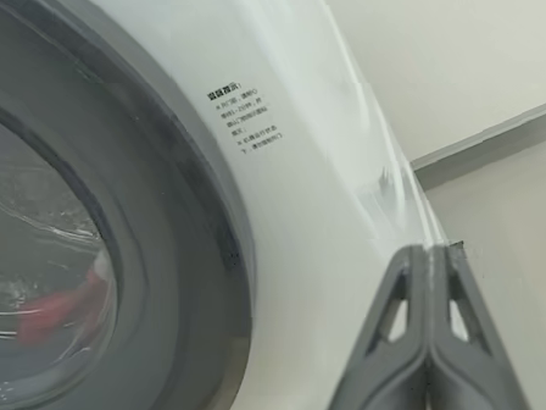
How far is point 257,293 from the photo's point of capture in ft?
1.390

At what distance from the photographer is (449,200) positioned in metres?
1.009

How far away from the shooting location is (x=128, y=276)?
41.4cm

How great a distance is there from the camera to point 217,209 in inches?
14.46

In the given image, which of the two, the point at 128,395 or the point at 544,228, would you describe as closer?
the point at 128,395

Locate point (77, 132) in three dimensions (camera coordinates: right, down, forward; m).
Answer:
(-0.104, -0.038, 0.362)

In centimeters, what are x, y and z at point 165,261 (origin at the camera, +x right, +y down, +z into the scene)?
(-6.7, 3.7, 39.9)

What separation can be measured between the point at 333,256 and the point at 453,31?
63.4 cm

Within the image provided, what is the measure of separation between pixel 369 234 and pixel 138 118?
0.515ft

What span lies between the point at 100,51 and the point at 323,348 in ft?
0.803

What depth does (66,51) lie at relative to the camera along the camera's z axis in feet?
1.081

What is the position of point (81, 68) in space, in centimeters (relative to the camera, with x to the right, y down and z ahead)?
(-9.4, -6.7, 33.3)

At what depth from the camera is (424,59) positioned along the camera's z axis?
93.5 centimetres

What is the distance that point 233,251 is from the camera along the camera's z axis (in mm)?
381

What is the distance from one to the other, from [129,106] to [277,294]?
6.26 inches

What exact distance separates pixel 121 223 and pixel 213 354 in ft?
0.348

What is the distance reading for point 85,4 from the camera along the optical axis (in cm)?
34.8

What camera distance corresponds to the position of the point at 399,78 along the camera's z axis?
0.954 metres

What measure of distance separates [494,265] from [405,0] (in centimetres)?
41.8
